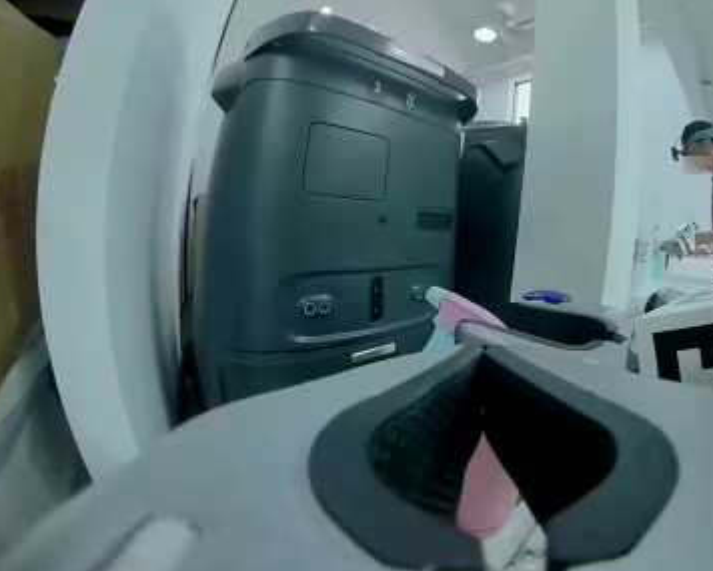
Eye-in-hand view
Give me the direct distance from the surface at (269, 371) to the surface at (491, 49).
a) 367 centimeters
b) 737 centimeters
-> b
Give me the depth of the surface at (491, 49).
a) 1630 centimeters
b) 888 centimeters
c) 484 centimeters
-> c
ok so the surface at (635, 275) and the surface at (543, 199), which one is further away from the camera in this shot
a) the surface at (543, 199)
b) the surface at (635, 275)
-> b
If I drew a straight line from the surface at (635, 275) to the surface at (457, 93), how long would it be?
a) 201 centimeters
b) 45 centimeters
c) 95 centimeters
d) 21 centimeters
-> c
